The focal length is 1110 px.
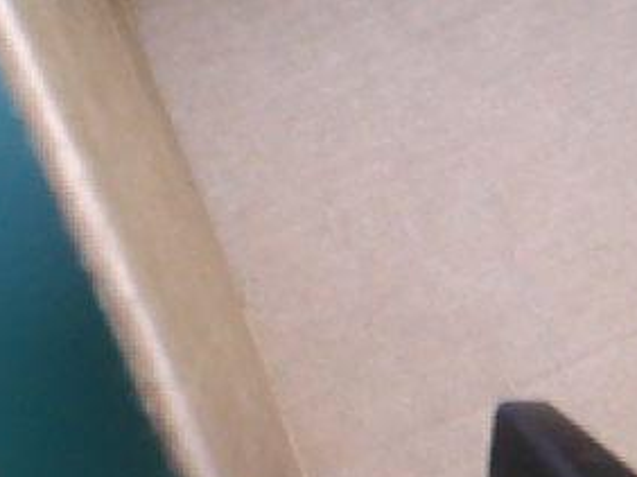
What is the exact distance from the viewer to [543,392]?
0.663 ft

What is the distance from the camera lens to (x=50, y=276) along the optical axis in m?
0.209

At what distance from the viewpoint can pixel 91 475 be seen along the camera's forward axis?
0.213 meters

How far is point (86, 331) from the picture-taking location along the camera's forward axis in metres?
0.210
